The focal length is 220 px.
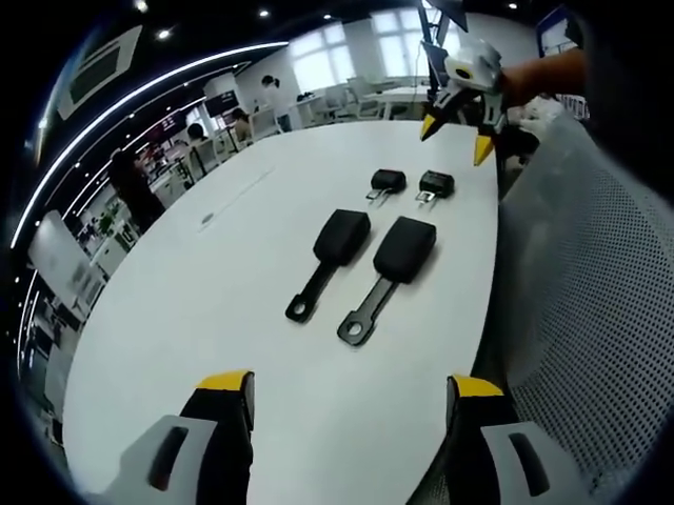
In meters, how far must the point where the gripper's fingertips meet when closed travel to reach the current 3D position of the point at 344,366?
0.08

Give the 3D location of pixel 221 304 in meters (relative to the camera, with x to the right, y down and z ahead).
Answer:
(-0.177, 0.049, 0.276)

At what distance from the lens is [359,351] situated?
200mm

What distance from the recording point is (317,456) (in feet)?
0.47

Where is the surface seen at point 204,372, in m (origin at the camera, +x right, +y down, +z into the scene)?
(-0.175, 0.126, 0.212)

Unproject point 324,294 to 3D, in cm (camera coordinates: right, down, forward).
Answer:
(-2.6, 2.8, 25.1)

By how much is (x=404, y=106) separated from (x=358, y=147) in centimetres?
196.4

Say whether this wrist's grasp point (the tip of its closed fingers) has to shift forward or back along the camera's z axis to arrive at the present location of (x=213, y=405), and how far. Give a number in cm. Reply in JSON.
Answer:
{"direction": "back", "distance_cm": 4.9}

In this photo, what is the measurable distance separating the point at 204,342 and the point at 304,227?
22.4 centimetres

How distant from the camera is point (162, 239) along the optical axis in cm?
50.0

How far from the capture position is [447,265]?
0.24 m

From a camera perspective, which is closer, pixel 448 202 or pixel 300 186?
pixel 448 202

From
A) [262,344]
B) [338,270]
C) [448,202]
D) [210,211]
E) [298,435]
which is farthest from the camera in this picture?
[210,211]

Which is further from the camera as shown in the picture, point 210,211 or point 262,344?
point 210,211

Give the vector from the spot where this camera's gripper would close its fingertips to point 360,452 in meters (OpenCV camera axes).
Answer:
(0.007, 0.093, 0.024)

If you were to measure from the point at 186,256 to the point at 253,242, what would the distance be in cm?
19.0

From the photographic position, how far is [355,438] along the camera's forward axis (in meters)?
0.15

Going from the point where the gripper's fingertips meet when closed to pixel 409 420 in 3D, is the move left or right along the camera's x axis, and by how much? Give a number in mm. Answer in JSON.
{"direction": "right", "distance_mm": 47}

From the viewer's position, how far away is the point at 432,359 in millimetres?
180

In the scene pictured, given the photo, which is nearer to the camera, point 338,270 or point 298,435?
point 298,435

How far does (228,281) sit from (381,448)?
294mm

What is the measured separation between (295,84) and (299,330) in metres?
4.28

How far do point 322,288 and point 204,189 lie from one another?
0.70m

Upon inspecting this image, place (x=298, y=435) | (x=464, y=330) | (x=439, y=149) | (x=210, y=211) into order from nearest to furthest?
1. (x=298, y=435)
2. (x=464, y=330)
3. (x=439, y=149)
4. (x=210, y=211)

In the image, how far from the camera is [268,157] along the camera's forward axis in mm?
664

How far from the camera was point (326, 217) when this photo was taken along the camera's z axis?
0.34 meters

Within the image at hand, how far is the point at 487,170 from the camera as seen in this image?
34.8 centimetres
